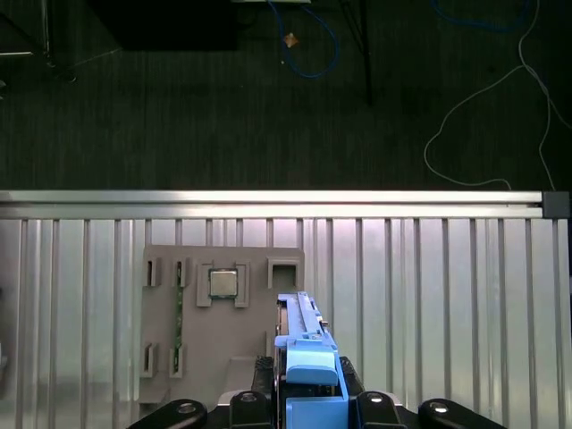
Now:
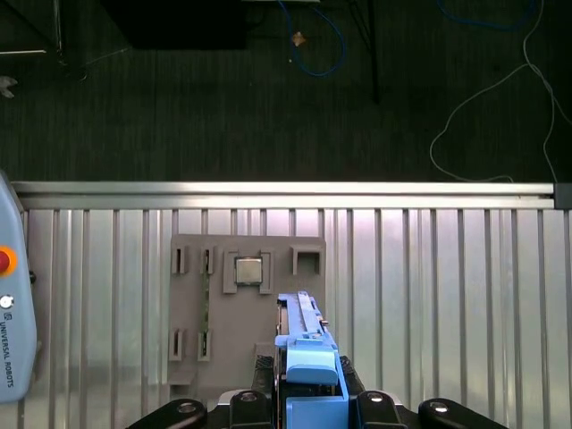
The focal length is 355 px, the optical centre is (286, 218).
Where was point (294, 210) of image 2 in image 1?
[272, 220]
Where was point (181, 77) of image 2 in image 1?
[172, 79]
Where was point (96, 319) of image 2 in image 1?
[66, 333]
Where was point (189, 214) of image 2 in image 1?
[162, 225]
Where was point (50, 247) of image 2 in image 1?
[18, 258]
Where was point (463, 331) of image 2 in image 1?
[447, 345]
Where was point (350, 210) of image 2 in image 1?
[330, 220]
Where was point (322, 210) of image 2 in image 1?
[301, 220]
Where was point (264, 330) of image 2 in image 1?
[239, 344]
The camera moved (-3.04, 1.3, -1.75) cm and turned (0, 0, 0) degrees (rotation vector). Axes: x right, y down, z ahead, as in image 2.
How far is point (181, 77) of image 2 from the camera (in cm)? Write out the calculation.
Same point in image 1: (172, 79)
Lens distortion: small
Without the rotation = (172, 79) rotated by (0, 0, 0) degrees = (172, 79)
Shift in x = 172 - 181 = -9 px, too small to triangulate
Depth ≈ 130.2 cm
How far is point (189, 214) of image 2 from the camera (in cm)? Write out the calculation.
Same point in image 1: (162, 225)
Lens distortion: small
Without the rotation = (162, 225) rotated by (0, 0, 0) degrees = (162, 225)
Shift in x = 162 - 189 = -27 px
Pixels from centre = 162 - 286 = -124 px
Depth = (focal length * move right - pixels from centre * move ahead) / shift = (355 * (-3.04) - (-124) * (-1.75)) / (-27) = (-1079.2 - 217) / (-27) = -1296.2 / (-27) = 48.0 cm
